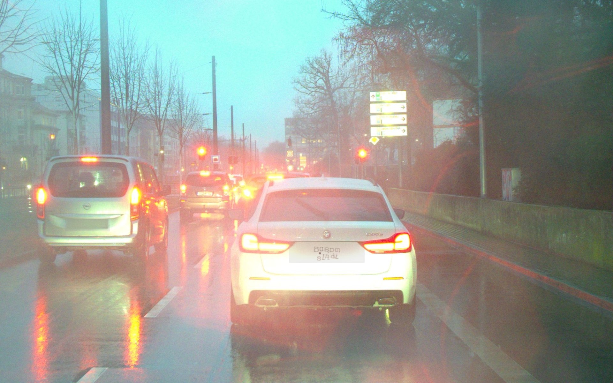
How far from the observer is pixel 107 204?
17359mm

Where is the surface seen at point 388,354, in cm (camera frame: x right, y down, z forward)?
(75, 150, 986)

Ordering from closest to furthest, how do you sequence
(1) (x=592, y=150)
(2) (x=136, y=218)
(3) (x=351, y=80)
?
(2) (x=136, y=218)
(1) (x=592, y=150)
(3) (x=351, y=80)

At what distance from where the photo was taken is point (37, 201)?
1730cm

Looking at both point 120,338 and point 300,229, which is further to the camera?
point 120,338

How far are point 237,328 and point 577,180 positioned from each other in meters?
14.5

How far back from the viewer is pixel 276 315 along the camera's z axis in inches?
391

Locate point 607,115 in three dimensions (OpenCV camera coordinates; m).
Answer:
(6.36, -1.50, 22.92)

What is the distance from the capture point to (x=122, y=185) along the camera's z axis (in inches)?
688

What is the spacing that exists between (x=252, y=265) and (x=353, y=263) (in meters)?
0.93

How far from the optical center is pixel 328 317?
391 inches

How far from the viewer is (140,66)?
40779 mm

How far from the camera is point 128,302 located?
1735cm

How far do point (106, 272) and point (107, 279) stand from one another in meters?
0.15

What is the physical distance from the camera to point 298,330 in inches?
389

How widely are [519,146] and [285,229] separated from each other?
1704 centimetres

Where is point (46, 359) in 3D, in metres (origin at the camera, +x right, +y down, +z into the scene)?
(-4.06, 2.69, 17.23)

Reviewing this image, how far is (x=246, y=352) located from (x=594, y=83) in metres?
15.8

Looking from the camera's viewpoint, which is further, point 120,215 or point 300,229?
point 120,215

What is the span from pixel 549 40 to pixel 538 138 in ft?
7.74

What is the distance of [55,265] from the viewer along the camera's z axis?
56.9 feet

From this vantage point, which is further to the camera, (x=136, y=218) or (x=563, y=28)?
(x=563, y=28)

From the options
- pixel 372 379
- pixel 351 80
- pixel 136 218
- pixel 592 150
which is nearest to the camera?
pixel 372 379
